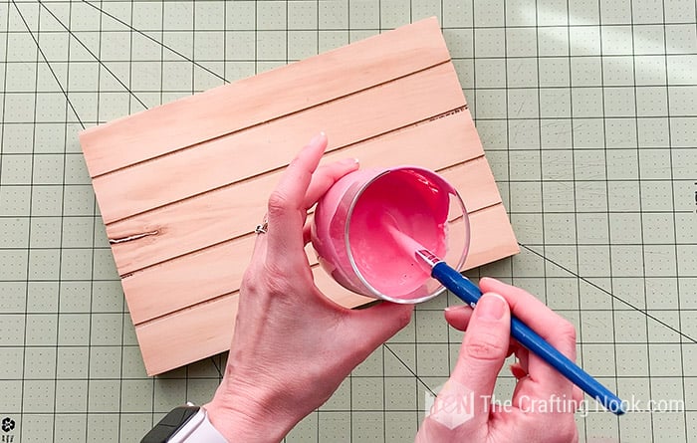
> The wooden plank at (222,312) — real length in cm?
31.4
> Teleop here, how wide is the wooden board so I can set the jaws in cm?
20.6
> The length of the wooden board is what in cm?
31.5
